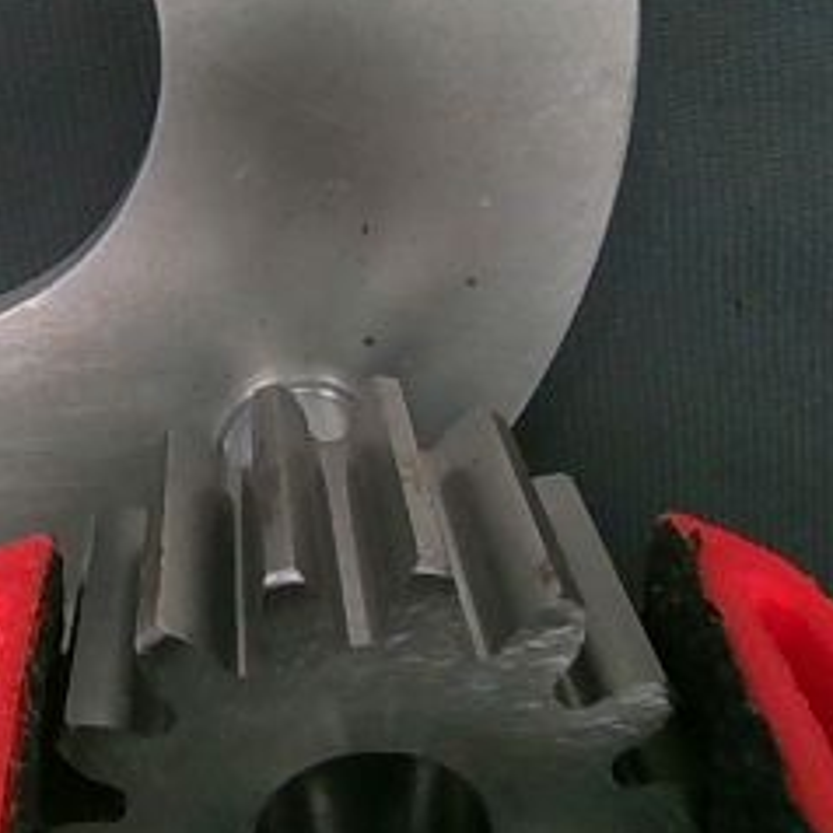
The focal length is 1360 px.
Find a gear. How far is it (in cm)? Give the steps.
Position in the image: (365, 663)
Edge pixels: (68, 728), (659, 728)
Apparent size = 659 − 68 = 591 px
Physical size ≈ 3.5 cm
Depth = focal length × physical size ÷ apparent size = 1360 × 3.5 ÷ 591 = 8.1 cm
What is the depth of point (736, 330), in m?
0.135
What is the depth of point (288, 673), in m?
0.078
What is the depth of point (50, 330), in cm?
12.6
